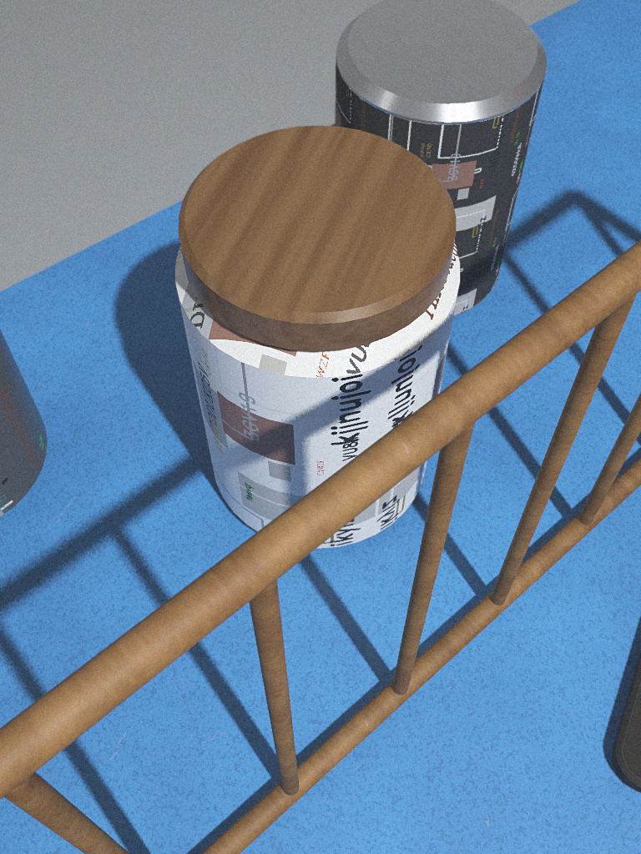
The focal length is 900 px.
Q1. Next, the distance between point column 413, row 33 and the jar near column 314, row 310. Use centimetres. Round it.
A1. 15

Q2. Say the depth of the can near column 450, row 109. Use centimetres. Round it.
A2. 30

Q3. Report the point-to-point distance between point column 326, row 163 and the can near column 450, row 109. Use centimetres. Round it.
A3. 7

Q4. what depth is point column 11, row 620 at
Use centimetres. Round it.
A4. 32

